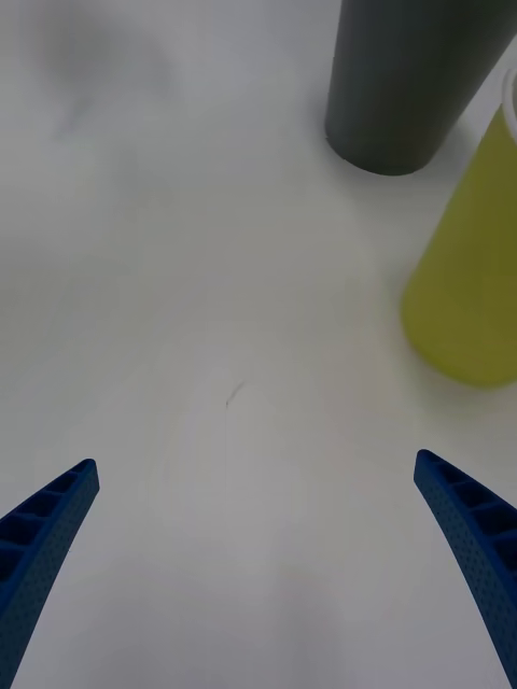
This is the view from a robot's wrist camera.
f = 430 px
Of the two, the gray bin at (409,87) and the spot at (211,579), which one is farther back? The gray bin at (409,87)
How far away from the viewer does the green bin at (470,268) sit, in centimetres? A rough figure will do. Around 32 cm
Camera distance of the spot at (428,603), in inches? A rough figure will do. Around 13 in
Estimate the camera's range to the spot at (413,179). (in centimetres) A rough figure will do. Around 54 cm
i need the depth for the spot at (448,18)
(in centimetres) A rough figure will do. Around 36 cm
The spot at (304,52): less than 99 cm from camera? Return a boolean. True
